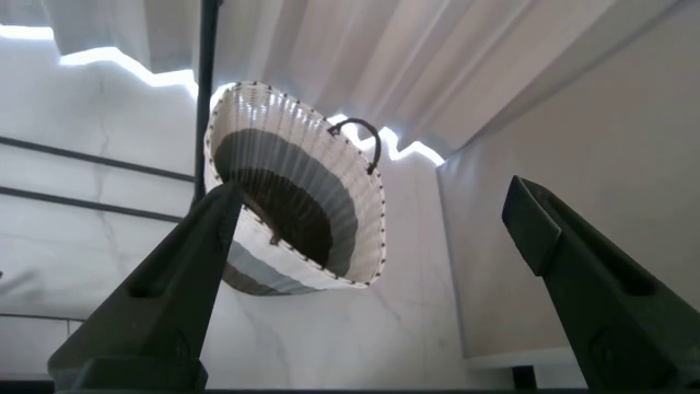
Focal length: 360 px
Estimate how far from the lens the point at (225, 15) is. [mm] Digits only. 1024
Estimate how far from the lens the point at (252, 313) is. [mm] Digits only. 1022
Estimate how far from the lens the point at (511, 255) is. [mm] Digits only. 1176
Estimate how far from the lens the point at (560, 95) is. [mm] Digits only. 1127
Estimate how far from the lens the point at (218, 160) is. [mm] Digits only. 841
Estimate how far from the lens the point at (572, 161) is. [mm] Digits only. 1054
